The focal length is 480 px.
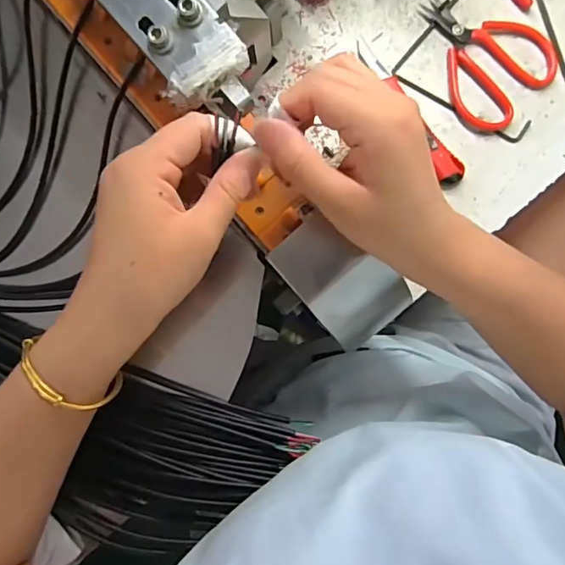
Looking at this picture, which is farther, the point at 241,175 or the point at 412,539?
the point at 241,175

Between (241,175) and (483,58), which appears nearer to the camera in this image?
(241,175)

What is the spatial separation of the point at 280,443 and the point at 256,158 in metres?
0.189

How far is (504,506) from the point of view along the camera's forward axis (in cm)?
21.8

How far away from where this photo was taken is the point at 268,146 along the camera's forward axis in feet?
0.786

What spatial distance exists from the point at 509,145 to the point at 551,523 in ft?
1.117

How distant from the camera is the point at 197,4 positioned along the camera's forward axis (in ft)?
0.779

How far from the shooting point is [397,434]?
0.284 meters

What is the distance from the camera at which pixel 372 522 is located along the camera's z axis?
0.753ft

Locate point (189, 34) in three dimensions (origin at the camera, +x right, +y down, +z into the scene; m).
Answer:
(-0.047, -0.124, 0.243)

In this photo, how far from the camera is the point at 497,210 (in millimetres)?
447

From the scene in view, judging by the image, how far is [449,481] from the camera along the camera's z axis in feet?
0.774

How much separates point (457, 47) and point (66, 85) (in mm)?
336

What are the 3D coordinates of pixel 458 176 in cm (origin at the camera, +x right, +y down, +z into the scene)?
(15.7, -9.5, 44.1)

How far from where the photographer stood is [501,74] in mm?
443

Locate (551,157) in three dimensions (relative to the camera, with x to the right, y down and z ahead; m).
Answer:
(0.240, -0.111, 0.444)

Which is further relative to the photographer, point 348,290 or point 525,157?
point 525,157

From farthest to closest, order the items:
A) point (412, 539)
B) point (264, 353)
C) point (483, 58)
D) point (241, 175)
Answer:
point (264, 353) > point (483, 58) > point (241, 175) > point (412, 539)

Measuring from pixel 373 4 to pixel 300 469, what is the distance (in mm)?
405

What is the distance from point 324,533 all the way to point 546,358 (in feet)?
0.591

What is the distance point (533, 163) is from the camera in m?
0.444

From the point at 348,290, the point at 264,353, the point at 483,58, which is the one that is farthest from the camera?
the point at 264,353

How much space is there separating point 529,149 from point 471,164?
0.053m
